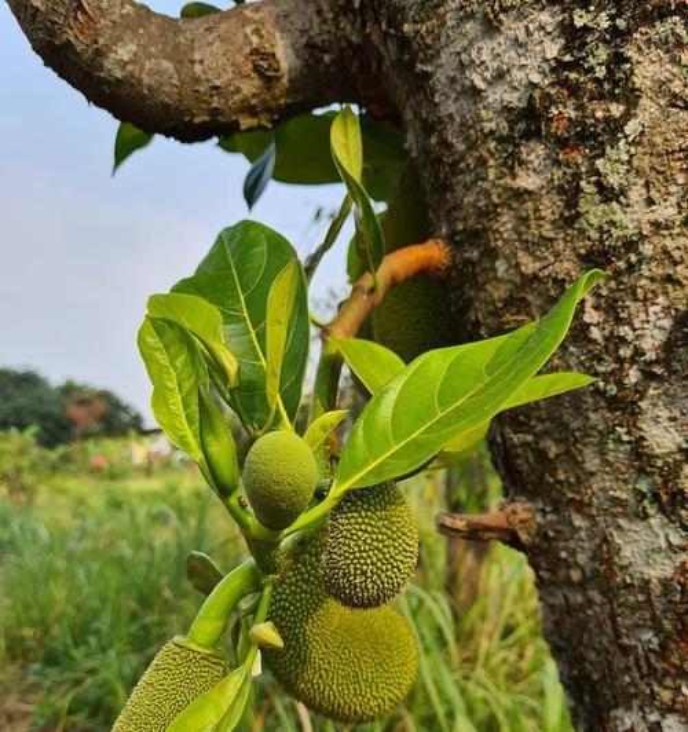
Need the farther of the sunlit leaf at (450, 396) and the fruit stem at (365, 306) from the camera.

The fruit stem

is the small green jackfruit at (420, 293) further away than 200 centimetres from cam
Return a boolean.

False

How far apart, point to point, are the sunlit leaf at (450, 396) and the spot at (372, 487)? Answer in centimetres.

7 centimetres

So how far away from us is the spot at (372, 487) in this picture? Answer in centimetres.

69 centimetres

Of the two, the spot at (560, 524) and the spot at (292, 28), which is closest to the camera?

The spot at (560, 524)

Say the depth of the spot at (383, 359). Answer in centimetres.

72 centimetres

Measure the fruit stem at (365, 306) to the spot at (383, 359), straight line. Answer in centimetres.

6 centimetres

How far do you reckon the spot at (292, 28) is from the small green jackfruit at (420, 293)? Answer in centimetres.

21 centimetres

